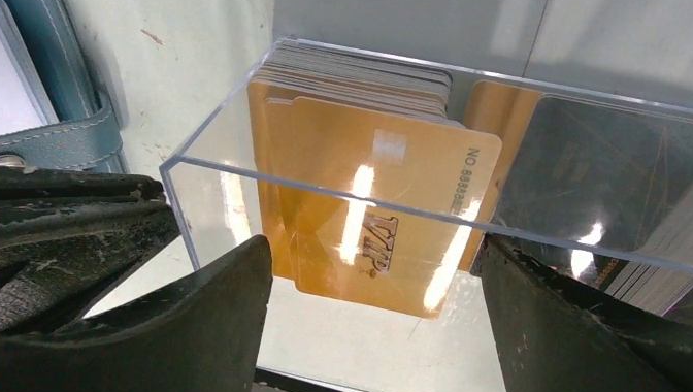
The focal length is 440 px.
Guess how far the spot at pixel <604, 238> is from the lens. Somewhere near 15.4 cm.
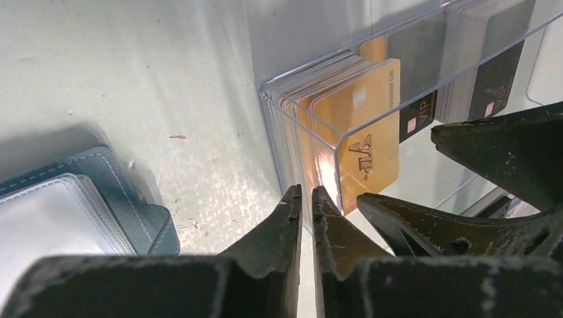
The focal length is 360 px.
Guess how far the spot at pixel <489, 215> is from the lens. Somewhere near 44.8 cm.
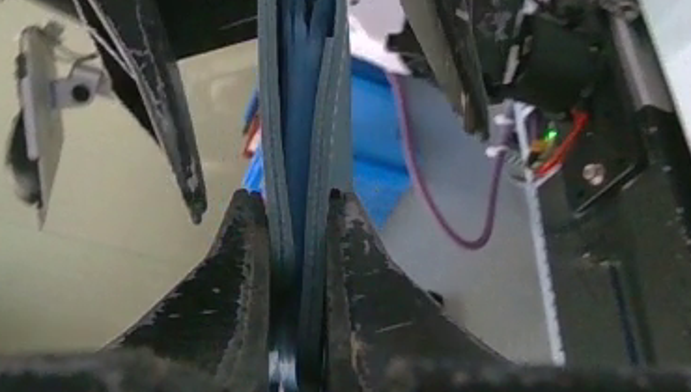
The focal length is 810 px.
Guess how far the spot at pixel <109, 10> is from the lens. Somewhere near 20.9 cm.
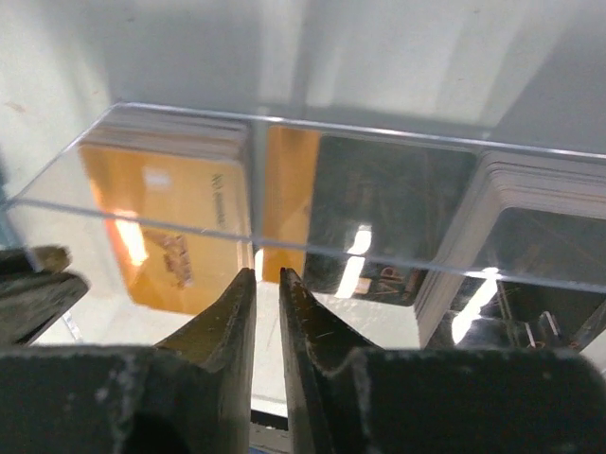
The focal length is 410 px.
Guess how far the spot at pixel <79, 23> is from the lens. Somewhere near 13.2 cm.
